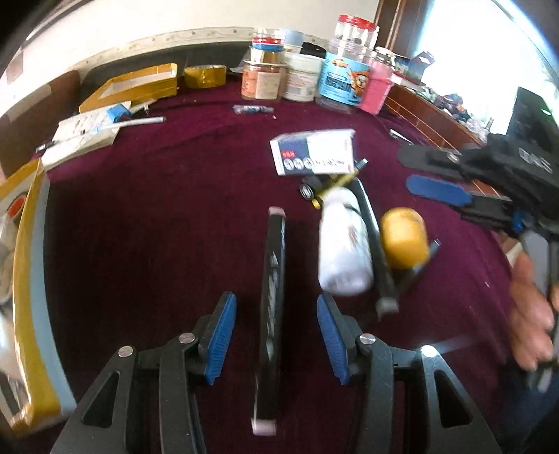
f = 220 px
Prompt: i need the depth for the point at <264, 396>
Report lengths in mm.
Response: Roughly 87 mm.

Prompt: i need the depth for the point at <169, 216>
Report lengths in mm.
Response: Roughly 159 mm.

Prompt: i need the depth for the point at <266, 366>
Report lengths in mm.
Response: Roughly 96 mm.

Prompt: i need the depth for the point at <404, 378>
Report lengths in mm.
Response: Roughly 58 mm.

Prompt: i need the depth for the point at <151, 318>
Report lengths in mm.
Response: Roughly 111 mm.

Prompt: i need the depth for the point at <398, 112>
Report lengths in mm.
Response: Roughly 918 mm.

